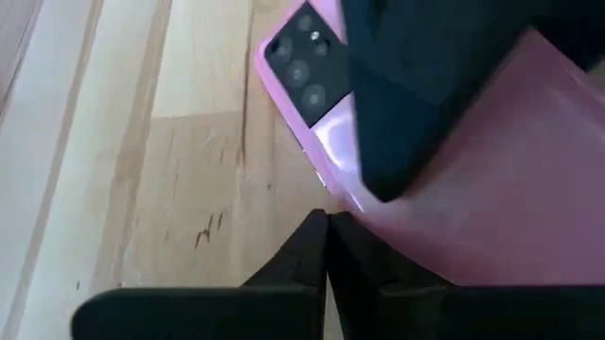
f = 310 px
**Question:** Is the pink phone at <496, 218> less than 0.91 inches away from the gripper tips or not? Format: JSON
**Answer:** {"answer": false}

